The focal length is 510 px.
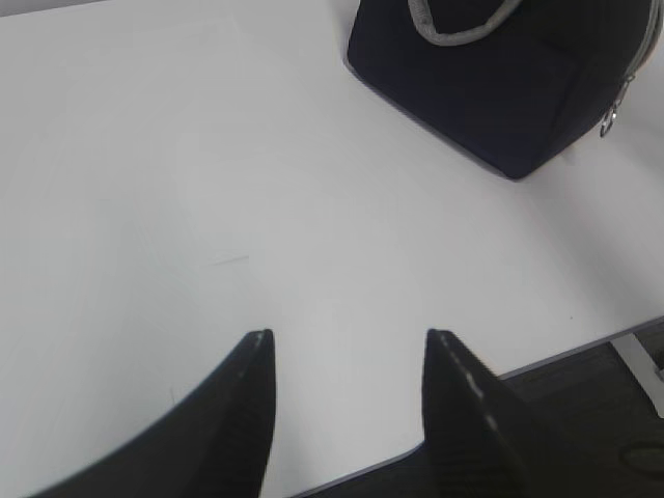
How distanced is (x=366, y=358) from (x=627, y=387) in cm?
102.5

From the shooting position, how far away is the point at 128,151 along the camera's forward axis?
50.5cm

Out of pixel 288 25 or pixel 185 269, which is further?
pixel 288 25

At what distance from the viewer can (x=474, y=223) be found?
457mm

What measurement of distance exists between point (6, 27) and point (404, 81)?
0.495 metres

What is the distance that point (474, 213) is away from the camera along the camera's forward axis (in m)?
0.464

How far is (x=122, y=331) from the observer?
15.42 inches

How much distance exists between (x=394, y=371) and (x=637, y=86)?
0.440m

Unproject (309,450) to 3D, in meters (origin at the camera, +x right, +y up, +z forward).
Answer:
(-0.015, -0.146, 0.342)

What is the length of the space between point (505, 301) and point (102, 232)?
1.133ft

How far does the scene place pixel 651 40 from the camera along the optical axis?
39.3 centimetres

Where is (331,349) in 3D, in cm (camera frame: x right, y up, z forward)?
(-0.1, -8.8, 38.5)

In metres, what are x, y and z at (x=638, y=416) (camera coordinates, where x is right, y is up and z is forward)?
(0.662, -0.399, 1.113)

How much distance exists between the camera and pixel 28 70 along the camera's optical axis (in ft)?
1.899

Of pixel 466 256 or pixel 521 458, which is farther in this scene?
pixel 466 256

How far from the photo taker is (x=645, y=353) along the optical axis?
45.52 inches

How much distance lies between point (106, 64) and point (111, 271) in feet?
0.942

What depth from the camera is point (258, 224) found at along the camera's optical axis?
0.454 meters

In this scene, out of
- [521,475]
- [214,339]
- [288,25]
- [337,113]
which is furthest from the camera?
[288,25]

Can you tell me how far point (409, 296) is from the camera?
1.354 ft

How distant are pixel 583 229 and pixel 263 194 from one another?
0.289m

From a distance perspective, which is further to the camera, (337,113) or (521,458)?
(337,113)

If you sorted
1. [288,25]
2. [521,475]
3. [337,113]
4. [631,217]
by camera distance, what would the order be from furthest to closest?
[288,25], [337,113], [631,217], [521,475]
